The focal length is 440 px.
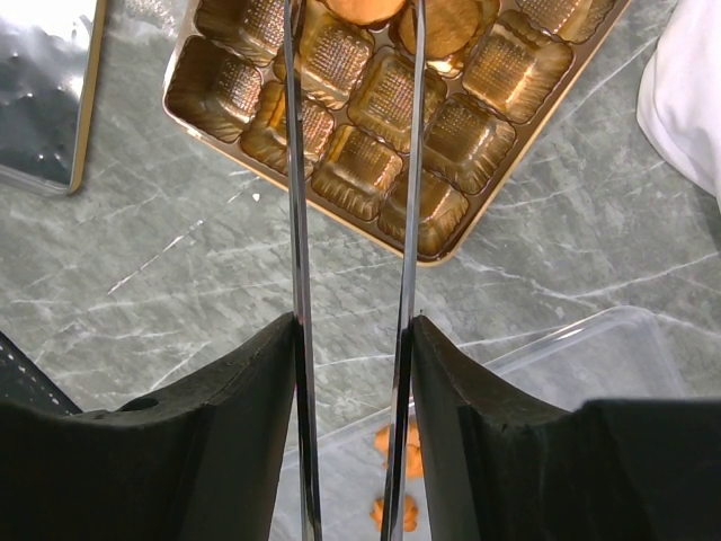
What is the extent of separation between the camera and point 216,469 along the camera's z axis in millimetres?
71

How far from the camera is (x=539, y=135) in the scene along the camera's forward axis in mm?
277

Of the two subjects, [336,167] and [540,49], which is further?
[336,167]

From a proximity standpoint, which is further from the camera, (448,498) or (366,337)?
(366,337)

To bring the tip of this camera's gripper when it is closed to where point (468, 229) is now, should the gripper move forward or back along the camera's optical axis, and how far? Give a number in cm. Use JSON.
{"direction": "forward", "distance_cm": 9.5}

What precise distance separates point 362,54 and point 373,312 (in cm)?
17.4

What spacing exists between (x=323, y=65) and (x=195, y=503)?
0.805ft

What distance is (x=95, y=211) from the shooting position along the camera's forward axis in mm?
320

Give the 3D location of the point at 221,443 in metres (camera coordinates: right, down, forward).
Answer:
(-0.024, 0.029, 0.073)

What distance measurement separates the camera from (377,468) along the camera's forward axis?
0.38 meters

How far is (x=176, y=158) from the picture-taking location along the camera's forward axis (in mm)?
301

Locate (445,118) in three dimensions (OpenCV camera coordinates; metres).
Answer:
(0.045, -0.088, 0.262)

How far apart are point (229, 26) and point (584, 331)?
0.30m

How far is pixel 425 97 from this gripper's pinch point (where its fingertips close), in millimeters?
165

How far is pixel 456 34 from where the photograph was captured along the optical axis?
0.757 ft

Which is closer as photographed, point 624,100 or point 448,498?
point 448,498

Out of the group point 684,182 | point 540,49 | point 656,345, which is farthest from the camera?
point 656,345

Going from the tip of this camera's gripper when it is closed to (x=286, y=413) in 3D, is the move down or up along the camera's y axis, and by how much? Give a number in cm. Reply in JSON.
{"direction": "down", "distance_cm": 2.3}

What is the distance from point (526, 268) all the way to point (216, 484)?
275 mm

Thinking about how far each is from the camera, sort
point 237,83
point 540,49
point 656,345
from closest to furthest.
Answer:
point 540,49 < point 237,83 < point 656,345

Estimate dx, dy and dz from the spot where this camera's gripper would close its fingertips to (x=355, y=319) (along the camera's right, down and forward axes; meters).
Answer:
(-0.005, 0.020, 0.184)

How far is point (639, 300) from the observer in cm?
31.0

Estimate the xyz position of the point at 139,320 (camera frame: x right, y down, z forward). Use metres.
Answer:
(-0.182, 0.042, 0.350)

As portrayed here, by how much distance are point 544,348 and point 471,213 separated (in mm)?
144

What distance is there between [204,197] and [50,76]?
124mm

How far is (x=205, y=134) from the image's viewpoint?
23.5 centimetres

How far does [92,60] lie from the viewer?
0.28 m
